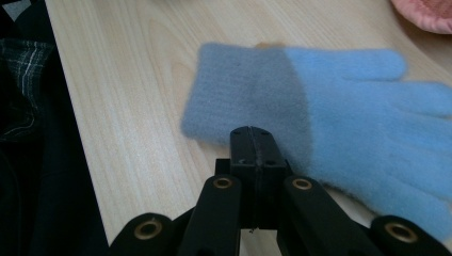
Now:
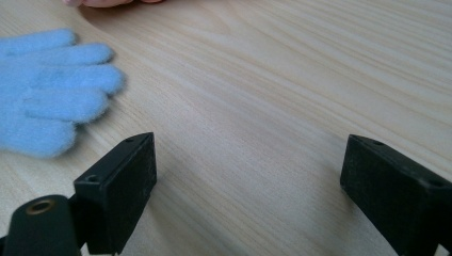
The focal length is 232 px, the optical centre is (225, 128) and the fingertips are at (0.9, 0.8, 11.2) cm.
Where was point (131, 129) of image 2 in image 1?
out of view
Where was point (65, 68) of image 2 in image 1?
[418, 118]
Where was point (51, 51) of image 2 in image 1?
[392, 85]
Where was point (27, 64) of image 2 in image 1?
[373, 100]
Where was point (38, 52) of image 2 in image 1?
[379, 84]
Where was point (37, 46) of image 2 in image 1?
[371, 72]
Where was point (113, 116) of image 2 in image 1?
out of view
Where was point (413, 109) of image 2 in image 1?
out of view
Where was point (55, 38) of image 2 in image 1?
[389, 66]
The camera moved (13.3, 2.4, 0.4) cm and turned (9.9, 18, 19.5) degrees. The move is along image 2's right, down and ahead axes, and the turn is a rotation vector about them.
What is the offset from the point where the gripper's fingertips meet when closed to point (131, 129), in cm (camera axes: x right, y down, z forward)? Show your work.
Match in image 1: out of view, so can't triangulate
Depth ≈ 11.6 cm
Right of the camera = (x − centre x) × depth / focal length = (131 − 225) × 11.6 / 232 = -4.7 cm
Down from the camera = (y − centre y) × depth / focal length = (129 − 128) × 11.6 / 232 = 0.0 cm
Offset = (right, down, depth) − fingertips = (-4.7, 0.0, 11.6) − (0.9, 0.8, 11.2) = (-5.6, -0.8, 0.4) cm
Between the fingers? no
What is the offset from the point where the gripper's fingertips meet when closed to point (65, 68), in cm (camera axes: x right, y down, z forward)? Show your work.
Match in image 1: (418, 118)
Lens distortion: small
With the camera's turn undone = (418, 118) rotated by (-9.9, -18, -19.5) degrees = (312, 114)
Disparity in x = 312 − 65 = 247 px
Pixels from centre = 312 − 225 = 87 px
Depth = (focal length × move right − pixels from centre × move ahead) / disparity = (232 × 13.3 − 87 × 0.4) / 247 = (3085.6 − 34.8) / 247 = 3050.8 / 247 = 12.4 cm
Right of the camera = (x − centre x) × depth / focal length = (65 − 225) × 12.4 / 232 = -8.6 cm
Down from the camera = (y − centre y) × depth / focal length = (68 − 128) × 12.4 / 232 = -3.2 cm
Offset = (right, down, depth) − fingertips = (-8.6, -3.2, 12.4) − (0.9, 0.8, 11.2) = (-9.5, -4.0, 1.2) cm
Between the fingers? no
